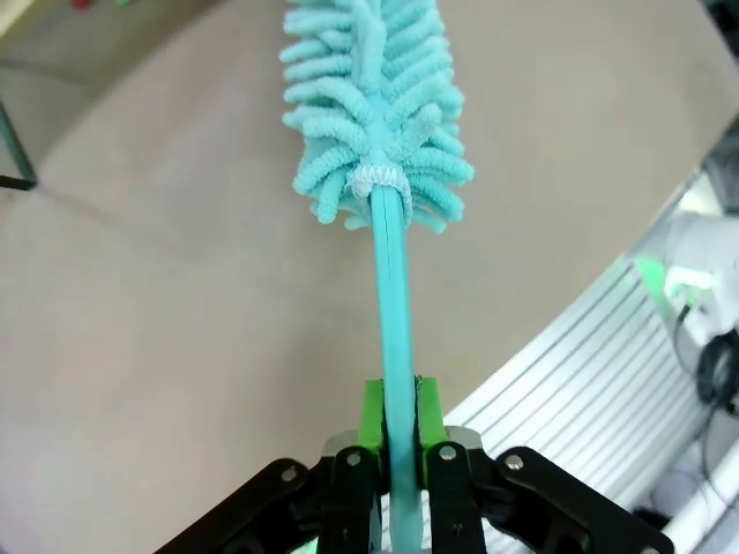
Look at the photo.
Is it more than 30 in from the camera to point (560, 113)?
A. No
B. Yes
A.
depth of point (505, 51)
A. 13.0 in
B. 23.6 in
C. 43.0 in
A.
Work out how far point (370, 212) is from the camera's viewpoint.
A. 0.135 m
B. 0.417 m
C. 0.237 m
A.
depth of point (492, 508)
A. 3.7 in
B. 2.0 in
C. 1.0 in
A.
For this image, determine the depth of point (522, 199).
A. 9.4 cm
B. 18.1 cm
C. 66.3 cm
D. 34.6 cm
D.
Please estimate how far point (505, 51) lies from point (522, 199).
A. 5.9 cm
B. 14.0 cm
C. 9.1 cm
B.
